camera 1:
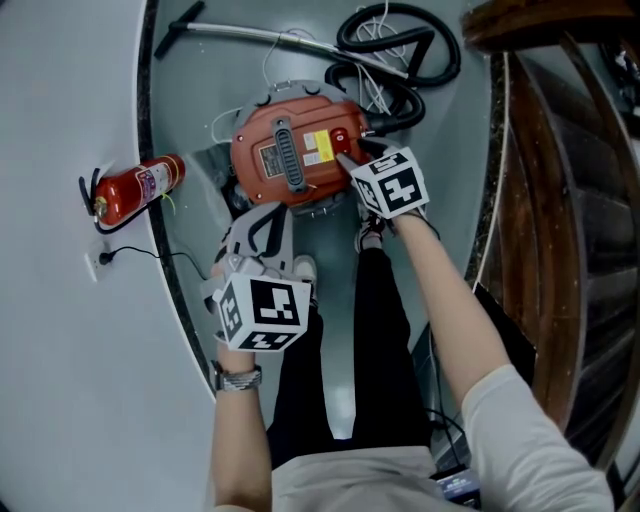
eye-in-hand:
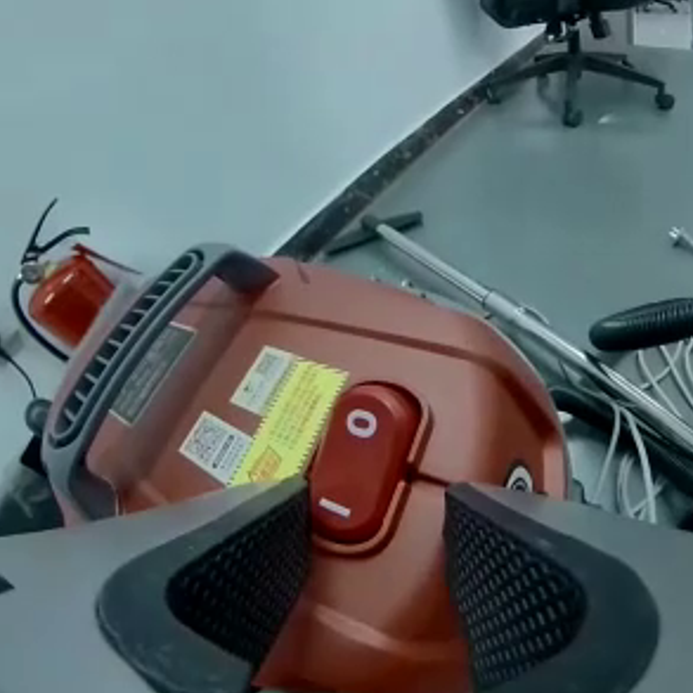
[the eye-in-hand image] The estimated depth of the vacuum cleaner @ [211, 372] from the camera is 0.151 metres.
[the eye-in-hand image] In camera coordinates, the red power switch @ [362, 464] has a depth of 0.123 metres.
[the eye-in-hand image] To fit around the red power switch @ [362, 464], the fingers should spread 0.034 metres.
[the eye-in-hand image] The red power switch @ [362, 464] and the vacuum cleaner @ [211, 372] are 0.080 metres apart.
